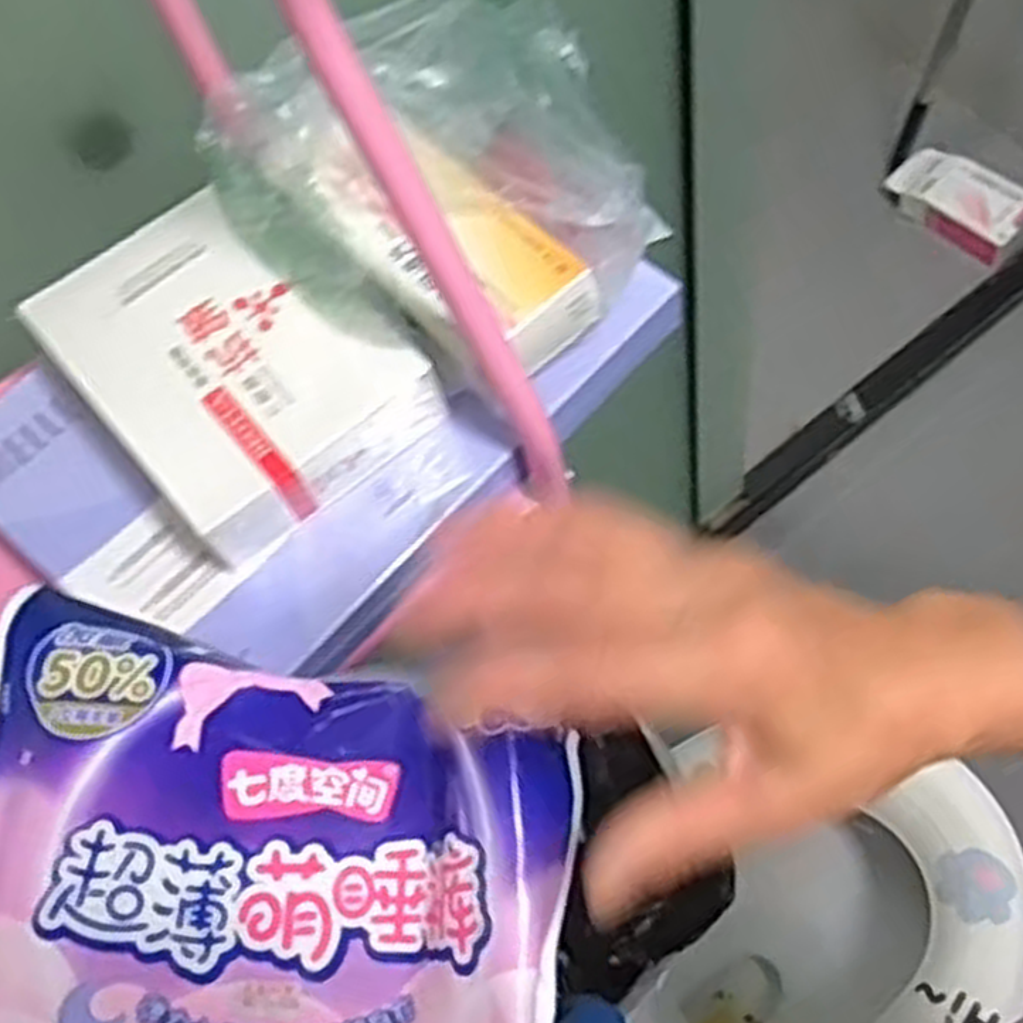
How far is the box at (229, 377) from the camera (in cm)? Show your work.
Edges: (137, 230), (349, 483)
True span ≈ 14.7 cm
Apparent span = √((349 − 137)² + (483 − 230)²) = 330 px
Focal length ≈ 1120 px
Depth = focal length × true span ÷ apparent span = 1120 × 14.7 ÷ 330 = 49.9 cm
